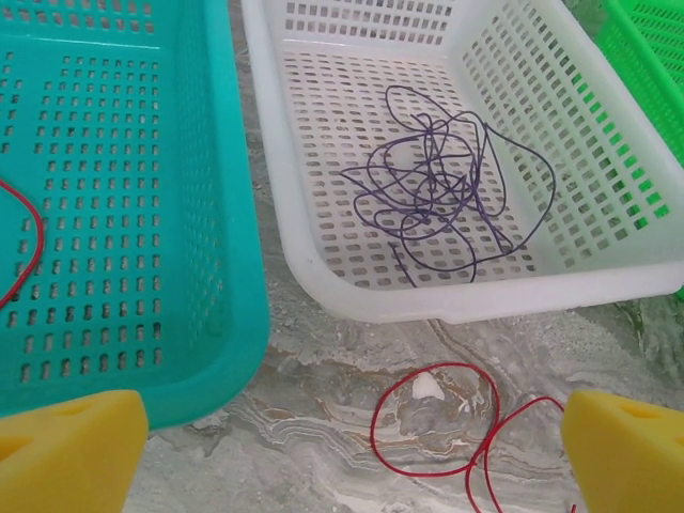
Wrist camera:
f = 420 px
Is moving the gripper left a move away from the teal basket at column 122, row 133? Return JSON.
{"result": false}
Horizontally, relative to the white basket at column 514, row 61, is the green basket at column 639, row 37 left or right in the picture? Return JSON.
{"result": "right"}
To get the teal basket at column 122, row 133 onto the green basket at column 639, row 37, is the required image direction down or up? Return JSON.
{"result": "up"}
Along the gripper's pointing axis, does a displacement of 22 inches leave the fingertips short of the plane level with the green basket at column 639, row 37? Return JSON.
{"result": false}
